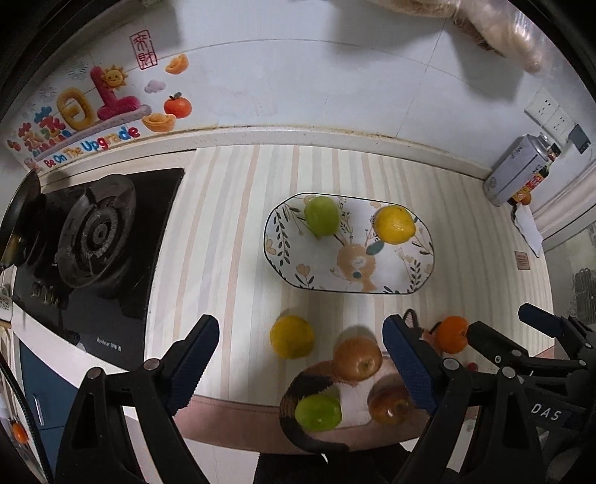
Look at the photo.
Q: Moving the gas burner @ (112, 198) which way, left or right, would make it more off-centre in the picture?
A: Left
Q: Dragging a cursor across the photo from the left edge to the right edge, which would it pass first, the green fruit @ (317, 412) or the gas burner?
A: The gas burner
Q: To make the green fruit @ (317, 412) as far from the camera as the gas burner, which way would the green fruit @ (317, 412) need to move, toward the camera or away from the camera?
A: Away from the camera
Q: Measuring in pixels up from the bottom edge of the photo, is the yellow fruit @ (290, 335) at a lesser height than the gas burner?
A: Yes
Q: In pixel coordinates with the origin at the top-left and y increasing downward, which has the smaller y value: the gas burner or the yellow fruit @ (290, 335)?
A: The gas burner
